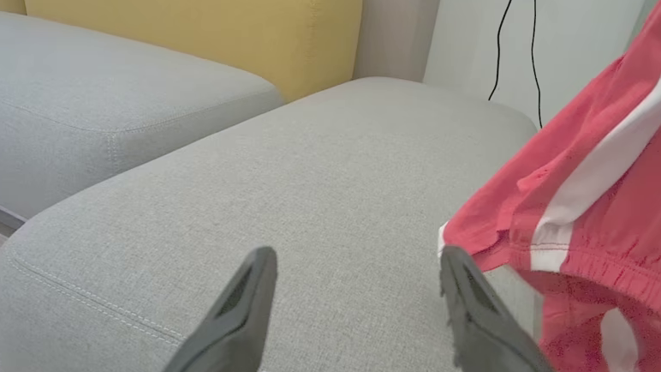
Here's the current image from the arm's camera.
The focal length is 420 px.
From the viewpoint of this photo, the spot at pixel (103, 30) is 1.44 metres away.
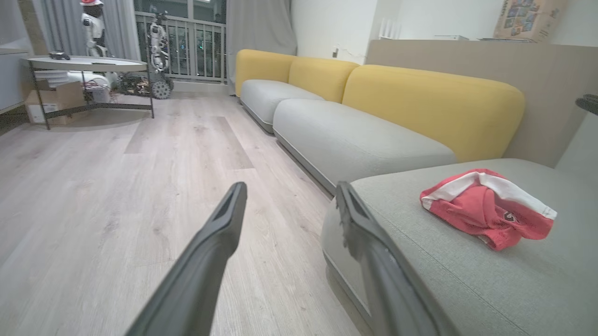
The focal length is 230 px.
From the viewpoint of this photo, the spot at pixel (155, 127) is 1.86 metres away.
